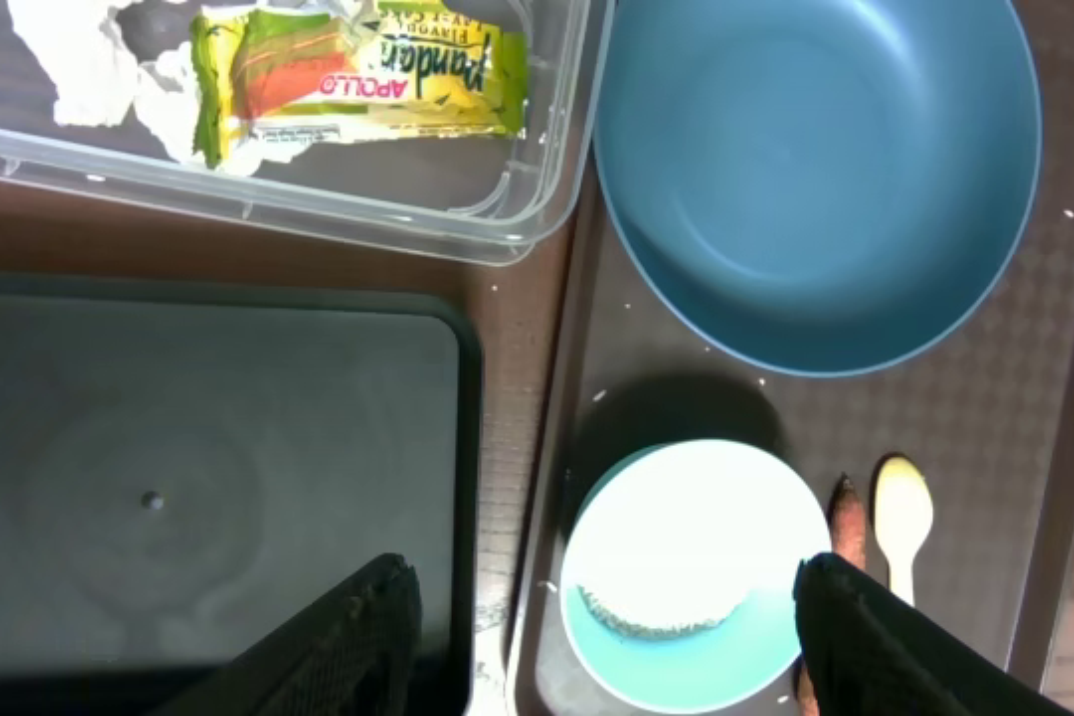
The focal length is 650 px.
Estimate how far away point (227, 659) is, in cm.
27.9
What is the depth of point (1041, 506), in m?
0.359
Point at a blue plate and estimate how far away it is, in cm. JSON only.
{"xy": [818, 138], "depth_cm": 31.2}
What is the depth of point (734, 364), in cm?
31.5
